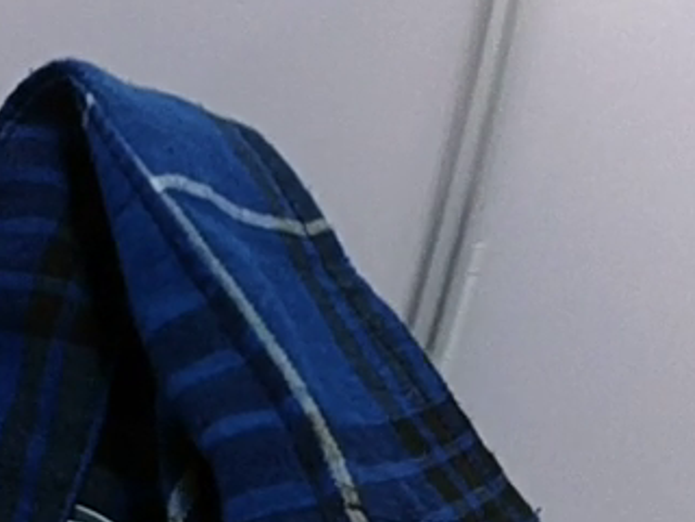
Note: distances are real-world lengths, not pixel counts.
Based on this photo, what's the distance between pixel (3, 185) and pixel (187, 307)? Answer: 4.6 cm.
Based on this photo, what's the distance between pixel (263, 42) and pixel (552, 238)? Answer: 24.7 cm.
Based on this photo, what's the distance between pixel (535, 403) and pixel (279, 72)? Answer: 29.6 cm.
